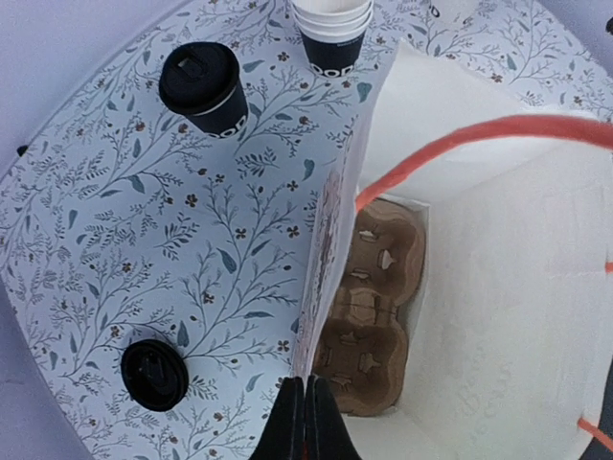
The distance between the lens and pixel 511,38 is 40 cm.
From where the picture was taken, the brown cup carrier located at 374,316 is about 30 cm away.
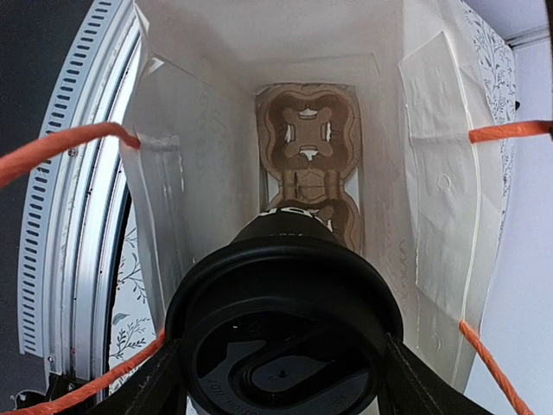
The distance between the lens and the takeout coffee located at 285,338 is 8 cm.
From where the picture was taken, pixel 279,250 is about 9 cm away.
